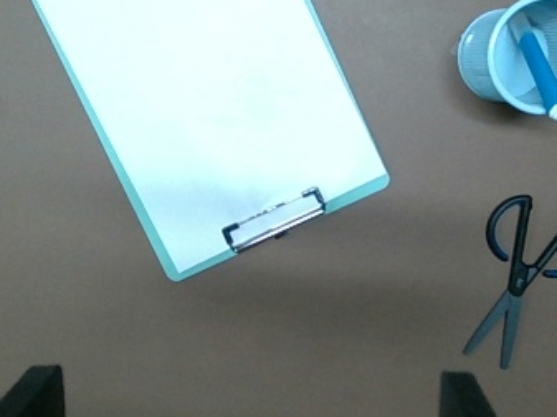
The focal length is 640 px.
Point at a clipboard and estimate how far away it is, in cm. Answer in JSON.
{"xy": [180, 19], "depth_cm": 56.2}
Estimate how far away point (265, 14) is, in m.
0.56
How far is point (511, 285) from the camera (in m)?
0.58
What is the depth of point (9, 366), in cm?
59.5
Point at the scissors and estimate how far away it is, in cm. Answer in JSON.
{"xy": [521, 273], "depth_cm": 58.2}
